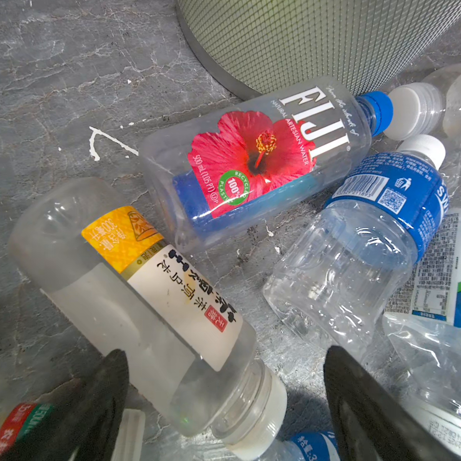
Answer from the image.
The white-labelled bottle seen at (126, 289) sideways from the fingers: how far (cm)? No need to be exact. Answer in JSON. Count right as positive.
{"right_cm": -4}
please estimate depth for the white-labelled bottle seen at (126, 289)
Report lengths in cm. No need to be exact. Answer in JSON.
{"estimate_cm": 11}
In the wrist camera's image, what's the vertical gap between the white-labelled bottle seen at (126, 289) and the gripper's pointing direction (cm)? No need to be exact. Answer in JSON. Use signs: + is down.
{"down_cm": -1}
